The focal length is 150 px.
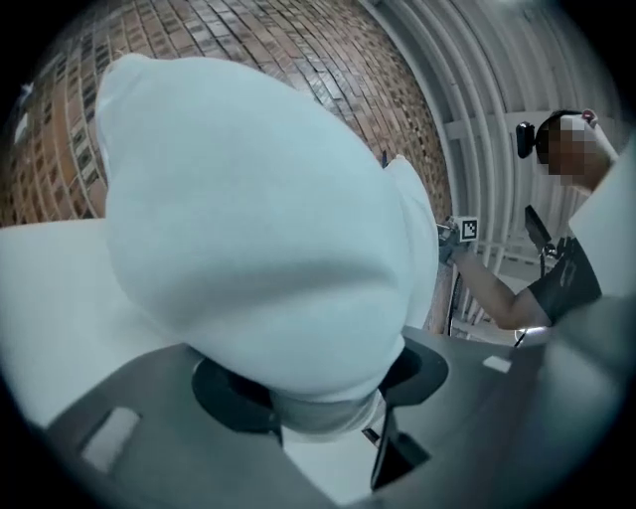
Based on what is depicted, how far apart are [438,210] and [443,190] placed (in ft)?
0.68

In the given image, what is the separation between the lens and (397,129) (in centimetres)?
53.7

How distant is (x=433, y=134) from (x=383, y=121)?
672 millimetres

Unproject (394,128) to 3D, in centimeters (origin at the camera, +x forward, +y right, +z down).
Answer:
(52.7, 33.9, -55.5)

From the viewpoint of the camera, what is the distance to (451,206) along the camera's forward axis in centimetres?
108.0

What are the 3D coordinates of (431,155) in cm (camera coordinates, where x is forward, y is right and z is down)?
(74.9, 73.9, -62.7)

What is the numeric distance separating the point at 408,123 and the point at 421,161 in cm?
22.4

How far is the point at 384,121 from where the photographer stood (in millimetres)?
489

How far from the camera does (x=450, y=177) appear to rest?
0.99m

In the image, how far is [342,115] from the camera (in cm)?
39.4

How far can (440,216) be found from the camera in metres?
0.93

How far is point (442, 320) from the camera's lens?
5.912 ft

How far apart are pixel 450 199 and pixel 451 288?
132.6cm

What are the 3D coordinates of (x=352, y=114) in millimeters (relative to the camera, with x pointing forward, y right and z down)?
(410, 115, -475)

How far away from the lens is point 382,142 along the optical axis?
0.50m

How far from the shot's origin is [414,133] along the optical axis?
2.030 ft
